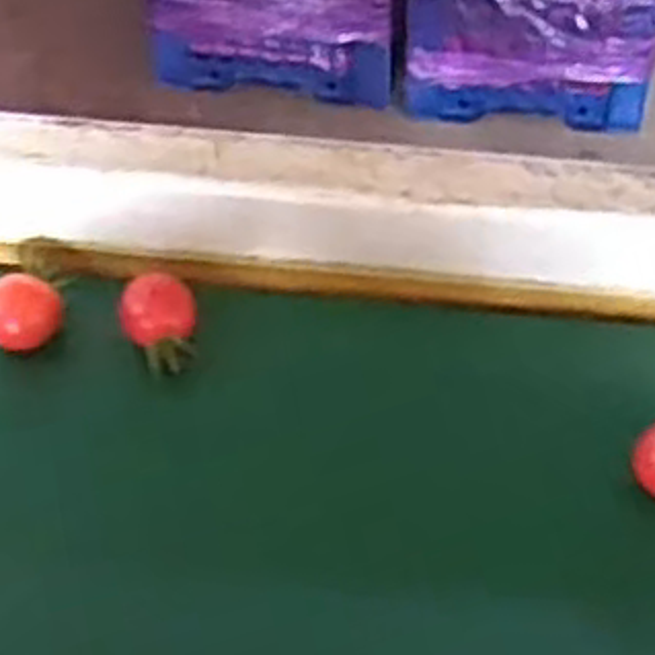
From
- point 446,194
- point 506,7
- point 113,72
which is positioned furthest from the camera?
point 113,72

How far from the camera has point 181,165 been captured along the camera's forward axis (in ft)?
1.731

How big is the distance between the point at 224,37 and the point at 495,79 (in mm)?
269

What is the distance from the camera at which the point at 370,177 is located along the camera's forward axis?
526 mm

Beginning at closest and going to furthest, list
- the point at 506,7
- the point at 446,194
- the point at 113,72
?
the point at 446,194
the point at 506,7
the point at 113,72

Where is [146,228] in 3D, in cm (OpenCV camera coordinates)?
(-7.2, -4.0, 54.6)

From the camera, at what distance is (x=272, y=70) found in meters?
1.358

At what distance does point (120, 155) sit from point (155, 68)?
861mm

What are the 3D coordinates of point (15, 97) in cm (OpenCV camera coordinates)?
(-33.0, -24.3, 144.0)

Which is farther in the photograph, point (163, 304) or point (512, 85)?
point (512, 85)

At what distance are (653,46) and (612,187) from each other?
78.2 cm

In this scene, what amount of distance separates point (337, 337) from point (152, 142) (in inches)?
4.24

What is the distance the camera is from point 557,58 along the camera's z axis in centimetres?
127.6

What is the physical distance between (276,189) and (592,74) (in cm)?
83.1

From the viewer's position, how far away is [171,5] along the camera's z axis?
130.5 cm

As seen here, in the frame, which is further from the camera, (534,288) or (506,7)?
(506,7)

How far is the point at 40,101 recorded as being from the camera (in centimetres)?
143.4

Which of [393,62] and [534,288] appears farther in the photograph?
[393,62]

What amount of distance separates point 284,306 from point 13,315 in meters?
0.107

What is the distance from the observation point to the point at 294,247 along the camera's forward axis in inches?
21.24

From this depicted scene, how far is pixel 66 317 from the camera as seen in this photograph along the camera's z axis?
55.1 cm

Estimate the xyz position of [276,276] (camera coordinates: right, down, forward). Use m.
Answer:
(-0.021, -0.021, 0.550)

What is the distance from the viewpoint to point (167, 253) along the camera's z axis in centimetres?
54.8
